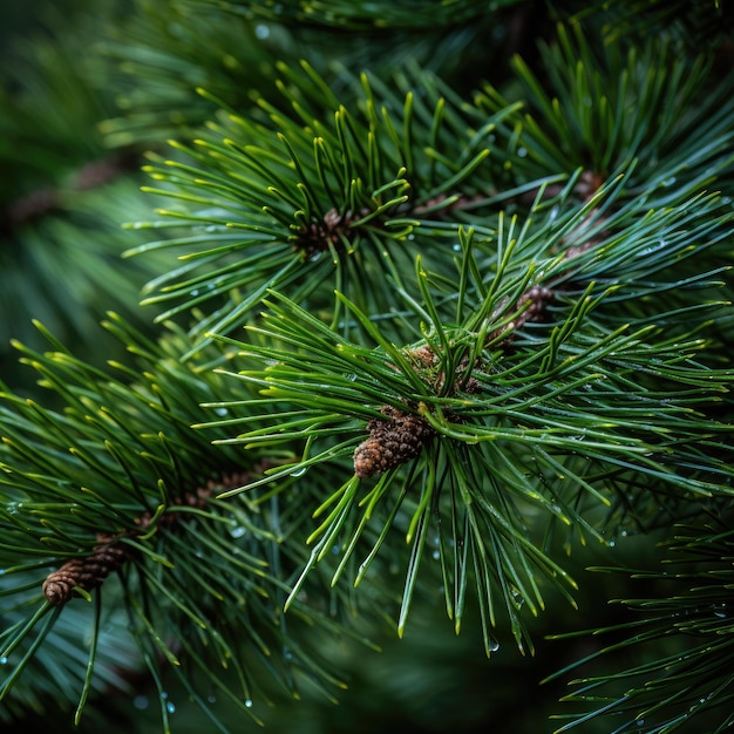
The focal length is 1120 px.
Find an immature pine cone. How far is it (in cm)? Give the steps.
Location: (85, 572)
Edge pixels: (43, 595), (127, 548)
Apparent size = √((127 − 43)² + (595 − 548)²) = 96 px
Actual size ≈ 2.3 cm
Depth = focal length × actual size / apparent size = 1120 × 2.3 / 96 = 26.8 cm
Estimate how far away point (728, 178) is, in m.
0.30
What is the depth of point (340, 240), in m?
0.28
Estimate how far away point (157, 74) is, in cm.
38.1
